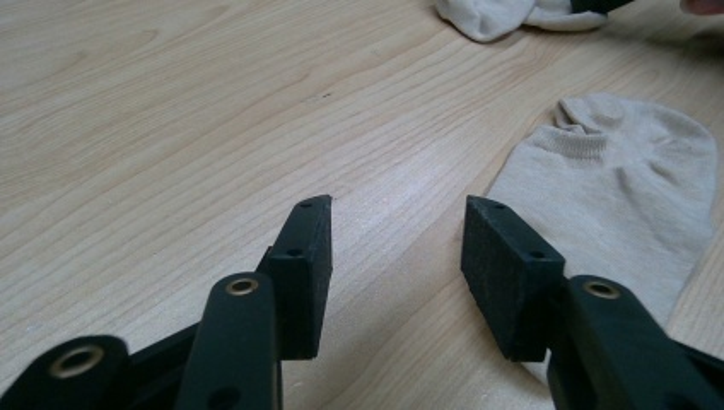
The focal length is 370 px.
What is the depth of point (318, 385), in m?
0.124
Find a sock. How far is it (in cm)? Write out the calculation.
Pixel: (485, 19)
Opposite edges: (449, 21), (605, 21)
Span in the image = 605 − 449 = 156 px
Physical span ≈ 10.7 cm
Distance from the camera = focal length × physical span ÷ span in the image = 370 × 10.7 ÷ 156 = 25.4 cm
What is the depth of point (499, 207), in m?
0.098
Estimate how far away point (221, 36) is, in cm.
23.3
